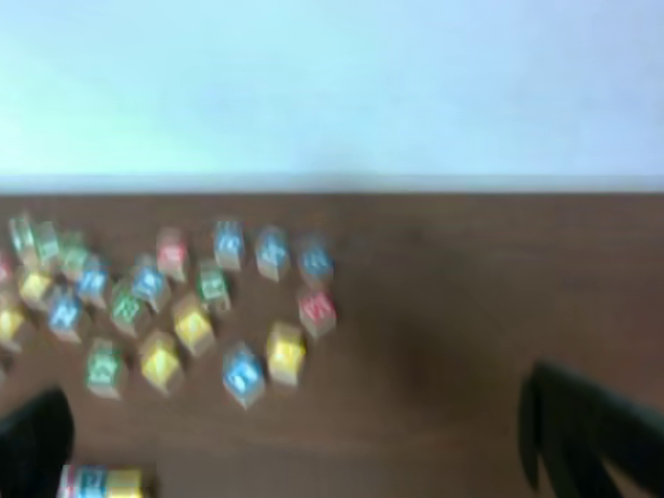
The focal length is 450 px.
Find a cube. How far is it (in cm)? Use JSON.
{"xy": [241, 368], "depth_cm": 44.5}
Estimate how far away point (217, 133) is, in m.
0.579
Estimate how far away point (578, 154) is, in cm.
57.5
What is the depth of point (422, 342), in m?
0.484
